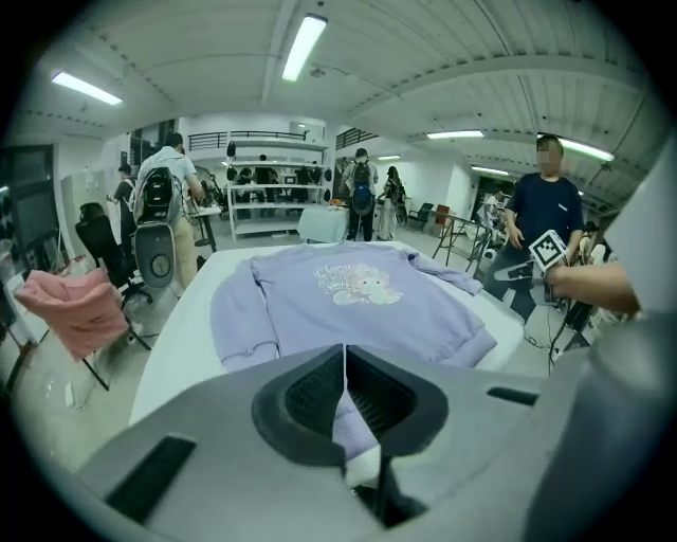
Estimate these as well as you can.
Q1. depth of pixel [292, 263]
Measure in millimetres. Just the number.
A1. 434

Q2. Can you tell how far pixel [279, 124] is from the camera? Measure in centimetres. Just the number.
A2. 619.3

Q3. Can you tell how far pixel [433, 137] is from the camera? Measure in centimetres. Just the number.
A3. 253.6

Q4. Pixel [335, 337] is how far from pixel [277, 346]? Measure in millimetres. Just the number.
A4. 91

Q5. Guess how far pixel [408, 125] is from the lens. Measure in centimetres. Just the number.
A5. 296.5

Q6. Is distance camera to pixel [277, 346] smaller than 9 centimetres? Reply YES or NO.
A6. NO

